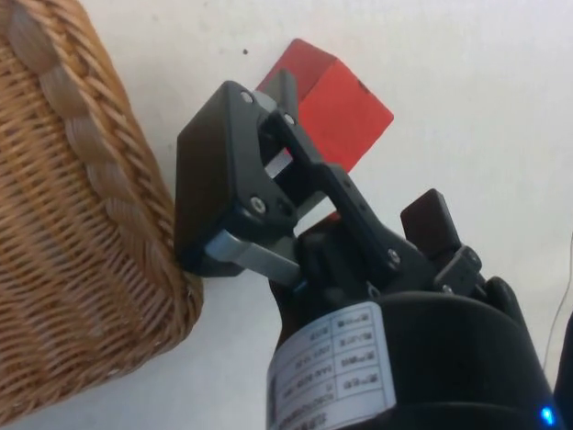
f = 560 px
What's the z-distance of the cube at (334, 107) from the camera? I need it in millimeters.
274 mm
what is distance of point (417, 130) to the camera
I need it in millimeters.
353 mm
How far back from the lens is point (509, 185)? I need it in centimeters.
40.4 cm
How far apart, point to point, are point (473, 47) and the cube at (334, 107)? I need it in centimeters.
12.2 cm
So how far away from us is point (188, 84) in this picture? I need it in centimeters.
28.8 cm
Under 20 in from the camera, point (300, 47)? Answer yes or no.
yes
